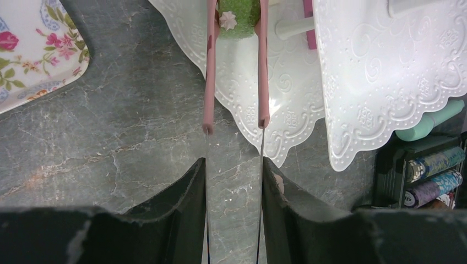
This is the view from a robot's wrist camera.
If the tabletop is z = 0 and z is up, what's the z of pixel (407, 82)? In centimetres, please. about 13.1 centimetres
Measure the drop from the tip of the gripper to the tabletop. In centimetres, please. about 11.8 centimetres
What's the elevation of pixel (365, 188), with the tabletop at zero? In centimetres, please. about 0.0 centimetres
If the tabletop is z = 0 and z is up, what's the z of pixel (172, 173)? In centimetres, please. about 0.0 centimetres
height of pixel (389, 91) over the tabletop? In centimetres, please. about 13.1 centimetres
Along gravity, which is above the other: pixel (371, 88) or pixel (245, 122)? pixel (371, 88)
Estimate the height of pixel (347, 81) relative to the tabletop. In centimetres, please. about 13.4 centimetres
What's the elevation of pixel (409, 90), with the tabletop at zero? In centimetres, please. about 13.3 centimetres
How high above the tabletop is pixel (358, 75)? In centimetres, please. about 13.2 centimetres
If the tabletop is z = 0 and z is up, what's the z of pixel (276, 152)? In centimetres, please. about 2.1 centimetres
